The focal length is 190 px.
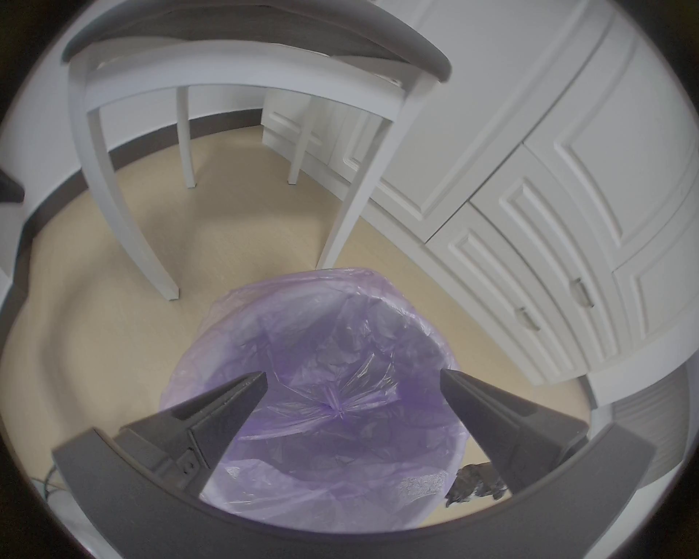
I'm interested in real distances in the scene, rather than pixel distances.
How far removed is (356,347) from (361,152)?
1.714 ft

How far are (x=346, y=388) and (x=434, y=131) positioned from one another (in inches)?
20.84

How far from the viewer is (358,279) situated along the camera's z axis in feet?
0.593

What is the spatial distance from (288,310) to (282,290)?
0.69 inches

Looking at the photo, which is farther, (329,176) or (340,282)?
(329,176)

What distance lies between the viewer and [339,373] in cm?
18.8

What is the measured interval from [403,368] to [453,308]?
454mm

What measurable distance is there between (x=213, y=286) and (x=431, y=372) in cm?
41.2

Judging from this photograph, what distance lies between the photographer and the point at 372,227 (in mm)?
623

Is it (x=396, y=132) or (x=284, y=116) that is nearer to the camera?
(x=396, y=132)

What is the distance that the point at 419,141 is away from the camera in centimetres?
37.4

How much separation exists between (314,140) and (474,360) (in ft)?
2.861

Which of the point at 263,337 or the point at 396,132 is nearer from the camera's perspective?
the point at 263,337

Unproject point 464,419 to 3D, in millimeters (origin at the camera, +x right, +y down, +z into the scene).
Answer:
(50, 61, 63)

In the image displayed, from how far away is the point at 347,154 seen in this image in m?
0.500

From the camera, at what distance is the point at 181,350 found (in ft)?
0.850

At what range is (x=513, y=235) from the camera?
0.361m

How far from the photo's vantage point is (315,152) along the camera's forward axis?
55.9 cm

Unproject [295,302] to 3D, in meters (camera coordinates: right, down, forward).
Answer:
(-0.043, 0.018, 0.147)

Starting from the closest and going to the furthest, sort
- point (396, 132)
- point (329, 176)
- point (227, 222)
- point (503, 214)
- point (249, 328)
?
point (249, 328) → point (396, 132) → point (503, 214) → point (227, 222) → point (329, 176)

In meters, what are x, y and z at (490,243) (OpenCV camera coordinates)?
(0.363, -0.095, 0.410)

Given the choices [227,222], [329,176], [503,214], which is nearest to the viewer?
[503,214]

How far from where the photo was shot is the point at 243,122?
26.39 inches
